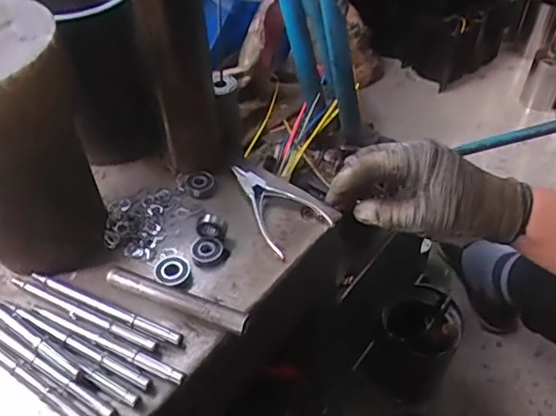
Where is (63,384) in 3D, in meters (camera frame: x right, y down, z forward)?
(-0.174, 0.144, 0.454)

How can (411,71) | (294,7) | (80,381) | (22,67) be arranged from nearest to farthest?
(22,67)
(80,381)
(294,7)
(411,71)

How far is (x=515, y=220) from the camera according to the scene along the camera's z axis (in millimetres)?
454

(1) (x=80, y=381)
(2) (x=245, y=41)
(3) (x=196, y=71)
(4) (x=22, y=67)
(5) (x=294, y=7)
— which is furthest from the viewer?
(2) (x=245, y=41)

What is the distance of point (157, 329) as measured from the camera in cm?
48.7

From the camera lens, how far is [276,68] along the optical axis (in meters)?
1.026

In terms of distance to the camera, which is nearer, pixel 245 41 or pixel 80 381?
pixel 80 381

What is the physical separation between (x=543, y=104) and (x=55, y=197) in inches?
47.26

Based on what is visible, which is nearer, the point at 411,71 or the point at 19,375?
the point at 19,375

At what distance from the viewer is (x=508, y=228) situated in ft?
1.491

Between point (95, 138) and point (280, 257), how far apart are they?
249mm

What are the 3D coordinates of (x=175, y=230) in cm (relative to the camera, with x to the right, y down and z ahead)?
(-10.5, 2.3, 57.4)

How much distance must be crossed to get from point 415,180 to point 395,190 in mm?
25

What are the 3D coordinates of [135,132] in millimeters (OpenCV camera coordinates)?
(-157, -84, 615)

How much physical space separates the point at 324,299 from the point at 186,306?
406 millimetres

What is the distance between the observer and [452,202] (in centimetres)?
44.5

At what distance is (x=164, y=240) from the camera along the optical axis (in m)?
0.567

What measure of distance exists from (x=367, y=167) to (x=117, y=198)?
29.5cm

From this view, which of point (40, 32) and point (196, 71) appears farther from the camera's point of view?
point (196, 71)

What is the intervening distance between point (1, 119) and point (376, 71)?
117.6cm

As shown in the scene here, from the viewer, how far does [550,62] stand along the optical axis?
1223mm

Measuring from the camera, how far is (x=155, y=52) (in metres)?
0.539

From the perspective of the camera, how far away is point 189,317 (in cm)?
50.0
